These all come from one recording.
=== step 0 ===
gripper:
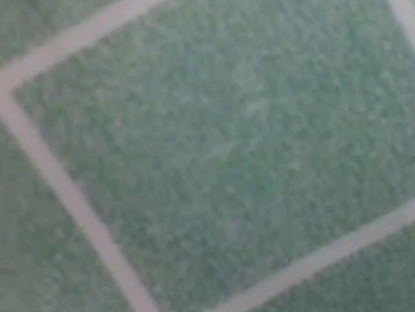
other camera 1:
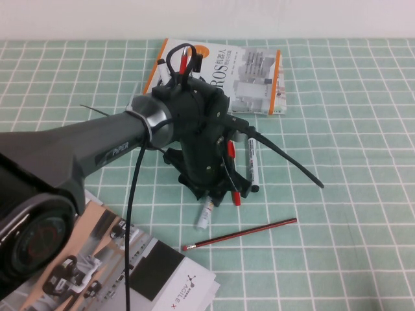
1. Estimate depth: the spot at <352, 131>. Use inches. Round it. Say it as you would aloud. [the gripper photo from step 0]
Four inches
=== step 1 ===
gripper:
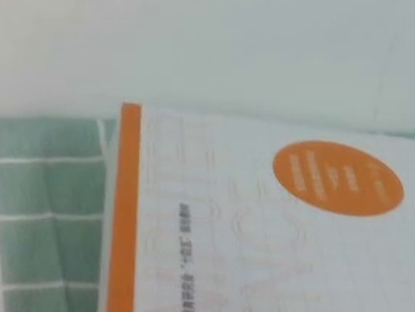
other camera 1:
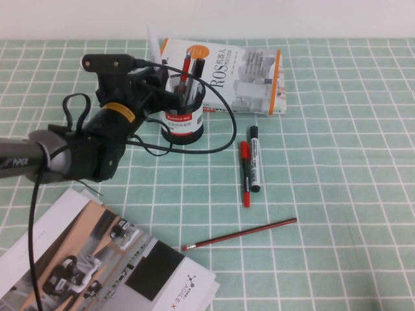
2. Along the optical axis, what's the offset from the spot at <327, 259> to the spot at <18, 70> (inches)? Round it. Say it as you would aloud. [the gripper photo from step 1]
Four inches
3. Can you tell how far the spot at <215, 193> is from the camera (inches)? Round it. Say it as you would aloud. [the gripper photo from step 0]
Four inches
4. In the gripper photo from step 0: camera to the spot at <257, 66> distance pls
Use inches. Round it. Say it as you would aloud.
Four inches
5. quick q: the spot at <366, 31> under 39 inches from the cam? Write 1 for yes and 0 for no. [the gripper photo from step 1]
1
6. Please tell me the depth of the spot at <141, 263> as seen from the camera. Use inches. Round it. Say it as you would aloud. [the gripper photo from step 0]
Four inches
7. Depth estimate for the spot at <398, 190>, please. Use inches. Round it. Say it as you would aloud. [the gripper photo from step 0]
Four inches
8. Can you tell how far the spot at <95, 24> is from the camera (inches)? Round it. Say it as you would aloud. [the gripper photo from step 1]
Sixteen inches
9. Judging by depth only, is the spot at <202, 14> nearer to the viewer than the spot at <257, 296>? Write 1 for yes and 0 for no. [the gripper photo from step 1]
0
